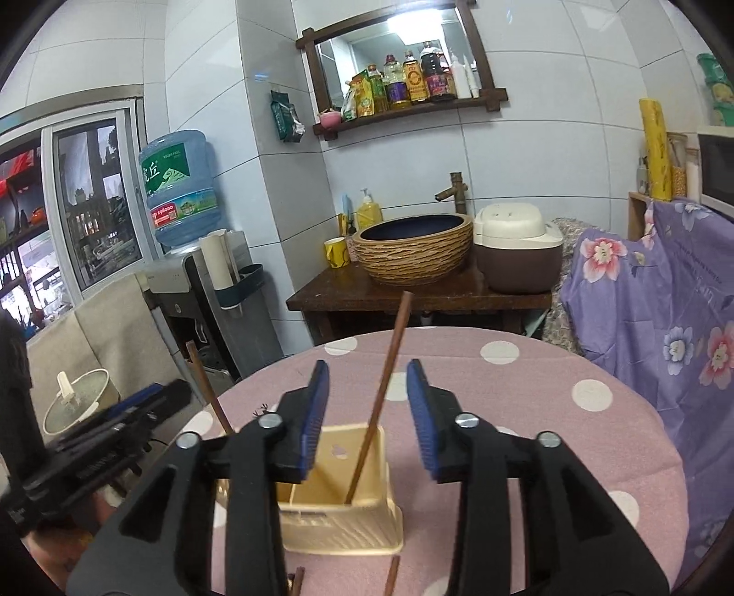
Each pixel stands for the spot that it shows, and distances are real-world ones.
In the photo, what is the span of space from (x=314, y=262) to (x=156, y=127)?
0.960m

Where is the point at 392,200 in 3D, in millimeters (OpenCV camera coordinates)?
(101, -388, 1099)

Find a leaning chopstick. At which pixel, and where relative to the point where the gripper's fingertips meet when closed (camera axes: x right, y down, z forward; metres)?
[380,398], offset (0.008, 0.036, 0.061)

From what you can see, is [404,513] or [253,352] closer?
[404,513]

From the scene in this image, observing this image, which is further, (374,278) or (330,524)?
(374,278)

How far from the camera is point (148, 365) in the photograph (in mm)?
821

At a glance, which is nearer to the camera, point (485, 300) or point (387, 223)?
point (485, 300)

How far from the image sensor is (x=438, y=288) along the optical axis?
746 mm

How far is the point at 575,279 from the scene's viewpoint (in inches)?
21.80

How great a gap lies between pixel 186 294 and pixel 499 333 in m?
0.859

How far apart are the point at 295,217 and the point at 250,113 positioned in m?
0.413

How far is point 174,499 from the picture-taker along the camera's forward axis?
0.141 feet

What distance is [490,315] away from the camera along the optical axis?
0.729 m

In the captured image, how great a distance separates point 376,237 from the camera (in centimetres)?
97.0

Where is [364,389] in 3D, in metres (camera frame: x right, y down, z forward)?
(-0.004, 0.154, 0.452)

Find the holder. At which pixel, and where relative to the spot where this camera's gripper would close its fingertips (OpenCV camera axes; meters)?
(339, 509), offset (-0.018, 0.092, 0.005)

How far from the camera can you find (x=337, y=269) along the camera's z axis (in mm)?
1091

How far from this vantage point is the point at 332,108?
99.2cm

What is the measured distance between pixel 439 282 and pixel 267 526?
0.771 meters
